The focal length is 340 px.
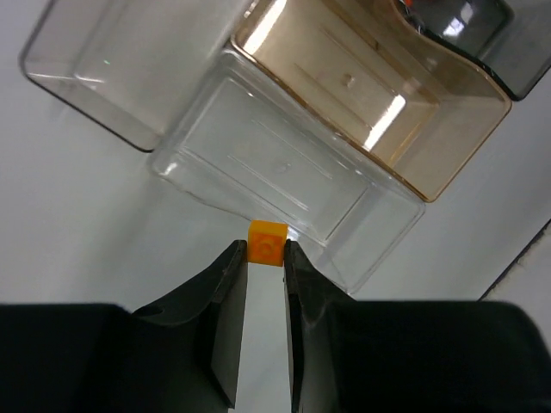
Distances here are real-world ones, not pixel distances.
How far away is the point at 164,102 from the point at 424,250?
0.834 feet

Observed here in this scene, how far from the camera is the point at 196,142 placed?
246 mm

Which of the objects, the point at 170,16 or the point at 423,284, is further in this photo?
the point at 423,284

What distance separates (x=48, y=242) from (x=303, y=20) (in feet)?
0.815

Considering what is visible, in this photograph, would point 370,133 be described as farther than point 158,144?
Yes

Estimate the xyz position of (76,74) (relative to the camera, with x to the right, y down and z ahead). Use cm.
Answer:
(-13.3, -9.0, 22.0)

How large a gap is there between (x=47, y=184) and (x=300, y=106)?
0.620 ft

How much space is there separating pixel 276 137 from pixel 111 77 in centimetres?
12.0

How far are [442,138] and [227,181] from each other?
164 mm

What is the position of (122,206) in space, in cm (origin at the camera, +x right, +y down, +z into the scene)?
(-11.7, -0.3, 25.3)

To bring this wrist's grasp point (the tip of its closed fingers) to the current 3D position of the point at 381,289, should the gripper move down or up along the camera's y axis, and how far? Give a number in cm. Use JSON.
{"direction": "down", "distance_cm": 5.8}

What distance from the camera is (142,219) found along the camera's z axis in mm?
259

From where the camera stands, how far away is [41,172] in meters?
0.236

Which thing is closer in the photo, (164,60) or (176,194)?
(164,60)

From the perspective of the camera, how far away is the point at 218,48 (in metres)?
0.228

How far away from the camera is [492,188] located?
0.979 ft

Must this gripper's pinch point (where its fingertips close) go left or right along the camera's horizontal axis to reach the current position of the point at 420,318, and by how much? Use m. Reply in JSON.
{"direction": "right", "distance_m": 0.020}

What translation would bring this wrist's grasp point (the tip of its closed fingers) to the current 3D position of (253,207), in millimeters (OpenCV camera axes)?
(-14, -19, 120)

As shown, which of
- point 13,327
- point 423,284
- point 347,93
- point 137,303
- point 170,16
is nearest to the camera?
point 13,327

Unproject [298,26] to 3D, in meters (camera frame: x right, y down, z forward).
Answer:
(0.014, -0.128, 0.232)

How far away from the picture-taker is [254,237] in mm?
150

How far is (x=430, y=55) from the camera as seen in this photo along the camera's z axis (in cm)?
21.9

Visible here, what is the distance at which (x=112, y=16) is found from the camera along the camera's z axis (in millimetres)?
212

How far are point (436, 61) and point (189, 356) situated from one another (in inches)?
9.30

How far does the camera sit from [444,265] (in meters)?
0.318

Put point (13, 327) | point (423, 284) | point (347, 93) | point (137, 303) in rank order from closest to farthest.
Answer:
point (13, 327)
point (347, 93)
point (137, 303)
point (423, 284)

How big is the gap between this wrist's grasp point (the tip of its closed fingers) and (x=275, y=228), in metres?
0.010
